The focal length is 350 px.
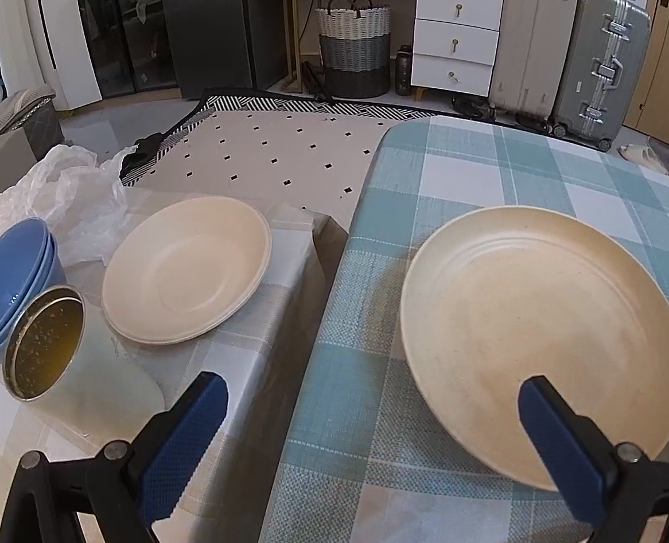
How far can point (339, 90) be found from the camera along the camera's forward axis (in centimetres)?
176.4

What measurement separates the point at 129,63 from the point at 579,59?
2887 mm

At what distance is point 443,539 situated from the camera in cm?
13.7

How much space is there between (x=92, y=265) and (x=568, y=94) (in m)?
1.97

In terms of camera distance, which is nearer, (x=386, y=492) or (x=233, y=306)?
(x=386, y=492)

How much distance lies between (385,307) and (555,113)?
5.970 feet

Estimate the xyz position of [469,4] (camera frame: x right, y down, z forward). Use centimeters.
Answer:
(58.4, -125.5, 118.8)

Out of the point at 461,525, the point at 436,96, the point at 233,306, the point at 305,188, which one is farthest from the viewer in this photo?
the point at 436,96

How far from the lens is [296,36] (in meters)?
1.86

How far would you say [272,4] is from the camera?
1.59 meters

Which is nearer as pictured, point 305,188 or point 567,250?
point 567,250

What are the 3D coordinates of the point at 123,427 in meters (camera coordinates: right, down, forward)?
(-0.173, 0.123, 0.224)

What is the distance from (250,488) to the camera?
0.29 meters

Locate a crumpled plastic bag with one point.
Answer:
(65, 200)

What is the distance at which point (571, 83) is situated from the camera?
4.119 ft

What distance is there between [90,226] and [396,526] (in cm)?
57.6

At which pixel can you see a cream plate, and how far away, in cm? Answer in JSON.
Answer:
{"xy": [185, 270], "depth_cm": 39.9}

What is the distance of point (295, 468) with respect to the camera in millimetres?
170

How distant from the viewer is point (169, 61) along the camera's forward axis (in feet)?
6.41
